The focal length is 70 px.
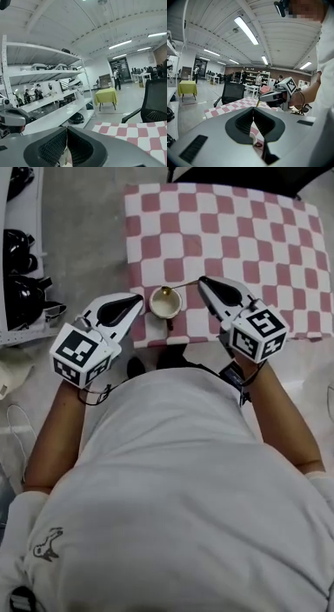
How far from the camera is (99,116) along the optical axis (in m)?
2.04

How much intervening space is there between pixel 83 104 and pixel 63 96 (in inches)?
27.06

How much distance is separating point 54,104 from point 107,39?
4.91 metres

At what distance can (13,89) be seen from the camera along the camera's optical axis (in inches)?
176.10

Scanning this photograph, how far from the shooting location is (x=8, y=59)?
2.198ft

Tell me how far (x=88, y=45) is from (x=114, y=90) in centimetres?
261.9

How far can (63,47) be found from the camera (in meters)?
2.67

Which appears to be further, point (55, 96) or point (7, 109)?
point (55, 96)

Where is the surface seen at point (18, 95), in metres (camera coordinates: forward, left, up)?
(4.769, 6.441, -0.979)

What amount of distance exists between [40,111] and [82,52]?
4137 mm

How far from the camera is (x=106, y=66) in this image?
5.39m

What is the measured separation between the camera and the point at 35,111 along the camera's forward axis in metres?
3.00

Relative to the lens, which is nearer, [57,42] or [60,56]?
[60,56]

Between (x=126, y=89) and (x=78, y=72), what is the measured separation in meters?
3.91

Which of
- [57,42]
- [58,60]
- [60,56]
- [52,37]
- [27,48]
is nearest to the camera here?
[27,48]

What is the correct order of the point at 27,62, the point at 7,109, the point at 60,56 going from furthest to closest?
the point at 60,56 → the point at 27,62 → the point at 7,109

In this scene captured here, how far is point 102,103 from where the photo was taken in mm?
2960

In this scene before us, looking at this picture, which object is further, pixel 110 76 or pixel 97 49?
pixel 110 76

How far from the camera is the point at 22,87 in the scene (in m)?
5.08

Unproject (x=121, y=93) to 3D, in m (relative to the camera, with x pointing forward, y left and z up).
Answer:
(3.883, -2.279, -0.491)

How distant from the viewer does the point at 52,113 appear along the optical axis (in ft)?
4.36

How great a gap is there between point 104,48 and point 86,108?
3.84 metres

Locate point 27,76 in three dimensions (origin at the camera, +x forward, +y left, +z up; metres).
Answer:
(0.759, 0.789, 0.125)
